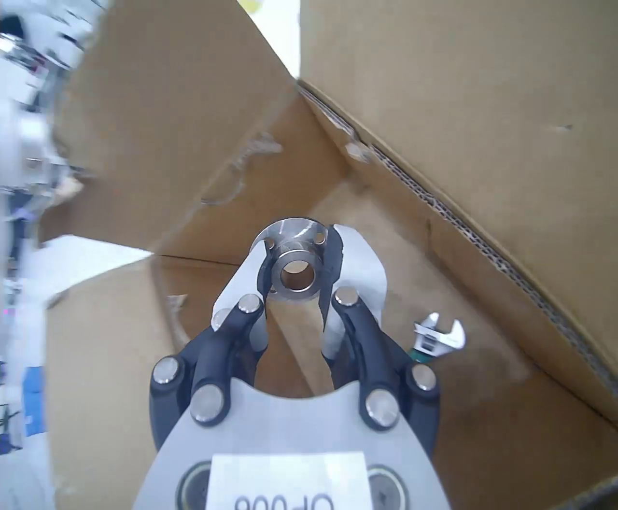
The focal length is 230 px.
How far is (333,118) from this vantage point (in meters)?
0.165

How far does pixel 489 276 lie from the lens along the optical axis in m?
0.123

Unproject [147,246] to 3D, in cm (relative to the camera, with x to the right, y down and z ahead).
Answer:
(-16.3, -0.3, 24.4)

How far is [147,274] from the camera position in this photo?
241 mm

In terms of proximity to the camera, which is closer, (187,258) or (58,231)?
(58,231)

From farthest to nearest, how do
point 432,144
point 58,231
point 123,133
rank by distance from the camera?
point 58,231 → point 123,133 → point 432,144

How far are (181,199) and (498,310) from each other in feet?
0.927

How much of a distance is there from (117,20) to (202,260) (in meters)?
0.234

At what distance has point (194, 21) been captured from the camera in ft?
0.440

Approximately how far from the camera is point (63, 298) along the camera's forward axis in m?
0.242

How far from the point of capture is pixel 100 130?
15.4 cm

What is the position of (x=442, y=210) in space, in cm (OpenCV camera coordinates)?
(7.3, -2.0, 11.6)

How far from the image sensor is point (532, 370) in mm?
187

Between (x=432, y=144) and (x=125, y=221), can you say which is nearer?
(x=432, y=144)

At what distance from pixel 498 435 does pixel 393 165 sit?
0.689 feet

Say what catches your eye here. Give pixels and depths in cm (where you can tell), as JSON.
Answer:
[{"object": "adjustable wrench", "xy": [436, 337], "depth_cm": 22.2}, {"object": "small metal flange", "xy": [293, 275]}]

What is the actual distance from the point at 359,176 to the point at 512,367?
25.3 cm

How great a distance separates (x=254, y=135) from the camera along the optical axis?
0.202 metres
